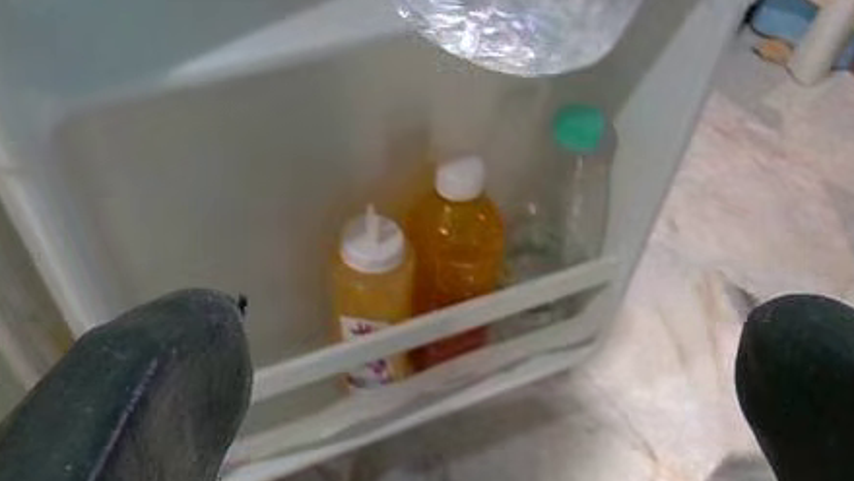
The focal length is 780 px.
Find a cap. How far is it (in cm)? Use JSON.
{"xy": [373, 243], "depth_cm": 47.9}
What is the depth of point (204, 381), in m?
0.084
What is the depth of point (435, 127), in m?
0.481
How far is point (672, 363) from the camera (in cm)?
101.5
